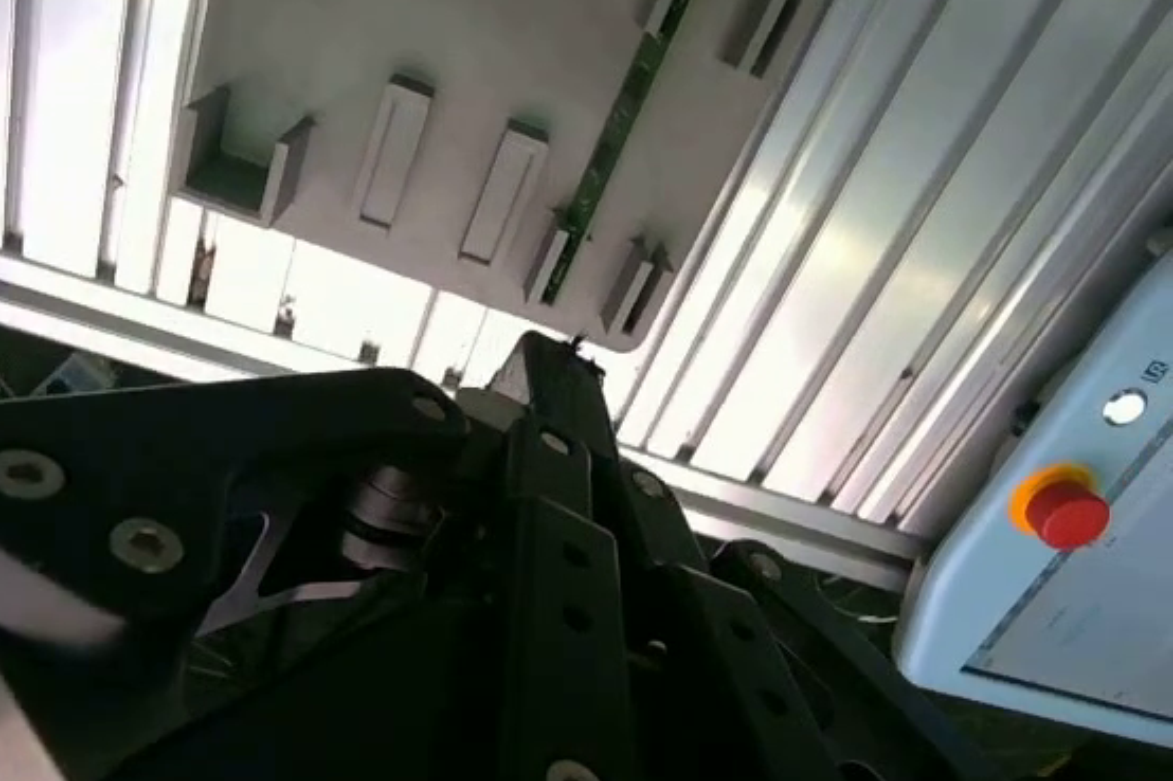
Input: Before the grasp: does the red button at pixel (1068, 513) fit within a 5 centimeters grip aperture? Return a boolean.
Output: true
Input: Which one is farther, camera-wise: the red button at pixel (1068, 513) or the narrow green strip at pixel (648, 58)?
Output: the red button
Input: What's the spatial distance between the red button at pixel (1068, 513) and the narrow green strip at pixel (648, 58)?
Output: 26.2 centimeters
